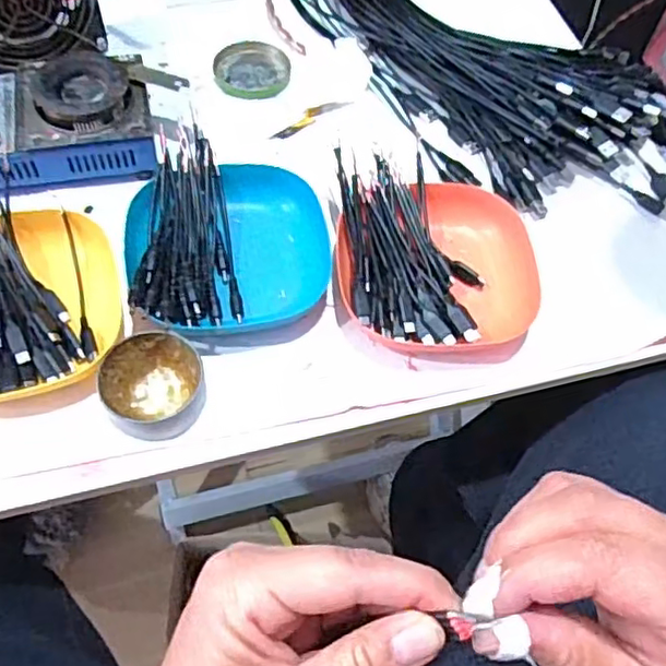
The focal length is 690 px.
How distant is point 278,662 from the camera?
8.83 inches

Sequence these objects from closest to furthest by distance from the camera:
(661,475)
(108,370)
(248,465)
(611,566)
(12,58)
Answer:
(611,566) < (108,370) < (661,475) < (12,58) < (248,465)

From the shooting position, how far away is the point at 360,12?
632mm

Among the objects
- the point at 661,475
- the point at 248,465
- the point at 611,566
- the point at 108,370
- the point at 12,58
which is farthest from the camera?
the point at 248,465

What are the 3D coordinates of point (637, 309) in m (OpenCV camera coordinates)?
(0.221, -0.017, 0.499)

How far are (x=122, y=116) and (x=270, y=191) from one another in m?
0.126

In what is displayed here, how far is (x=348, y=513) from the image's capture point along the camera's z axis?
0.926 meters

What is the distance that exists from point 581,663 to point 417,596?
0.181 feet

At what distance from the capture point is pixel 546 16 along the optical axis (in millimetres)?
679

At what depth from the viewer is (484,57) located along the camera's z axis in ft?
1.967

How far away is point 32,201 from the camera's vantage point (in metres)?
0.473

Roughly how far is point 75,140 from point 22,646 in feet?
1.137

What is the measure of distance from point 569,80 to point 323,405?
14.13 inches

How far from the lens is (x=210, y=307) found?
18.35 inches

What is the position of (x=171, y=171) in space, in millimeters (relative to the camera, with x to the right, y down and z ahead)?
(-116, -116, 495)

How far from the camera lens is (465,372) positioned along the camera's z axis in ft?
1.518

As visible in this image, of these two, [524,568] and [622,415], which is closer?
[524,568]

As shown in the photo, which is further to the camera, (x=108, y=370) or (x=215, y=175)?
(x=215, y=175)

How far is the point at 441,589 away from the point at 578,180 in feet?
1.391

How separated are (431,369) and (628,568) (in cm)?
26.0

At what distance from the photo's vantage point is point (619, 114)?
553 mm

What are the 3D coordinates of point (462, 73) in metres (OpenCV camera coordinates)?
(0.112, -0.225, 0.595)

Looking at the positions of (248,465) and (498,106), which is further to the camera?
(248,465)
